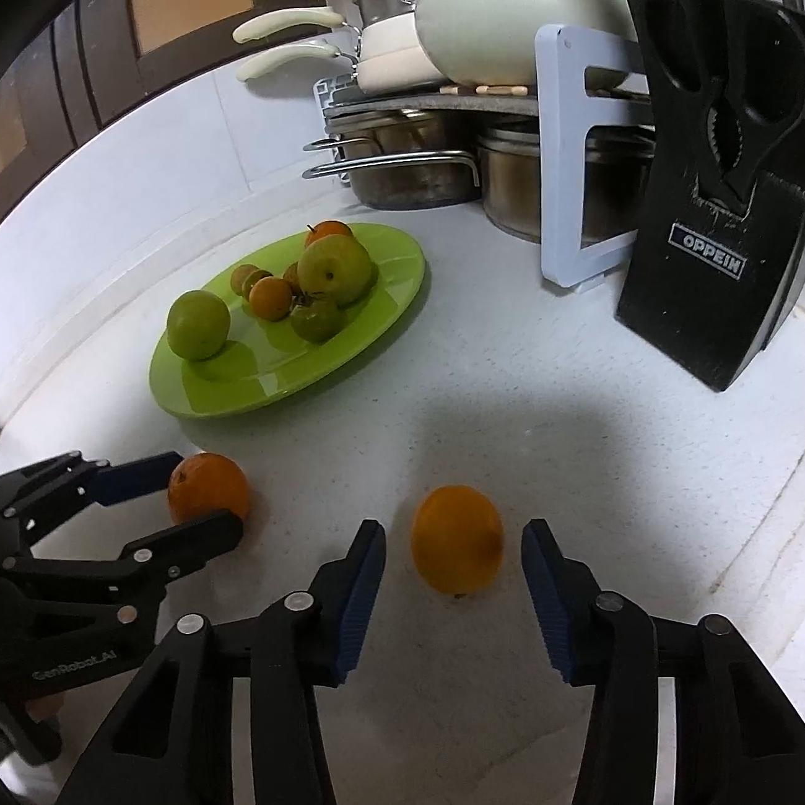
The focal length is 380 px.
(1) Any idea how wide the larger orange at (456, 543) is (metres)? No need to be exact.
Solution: Close to 0.03 metres.
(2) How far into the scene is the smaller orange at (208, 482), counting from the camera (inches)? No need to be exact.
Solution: The depth is 5 inches.
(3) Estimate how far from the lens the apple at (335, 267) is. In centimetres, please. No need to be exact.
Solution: Approximately 21 centimetres.
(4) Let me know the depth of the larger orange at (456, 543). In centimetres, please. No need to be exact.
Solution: Maybe 12 centimetres.
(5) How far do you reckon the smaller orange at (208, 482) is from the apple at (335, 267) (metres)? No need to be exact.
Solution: That's roughly 0.15 metres.
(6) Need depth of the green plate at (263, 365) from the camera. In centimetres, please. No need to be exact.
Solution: The green plate at (263, 365) sits about 22 centimetres away.
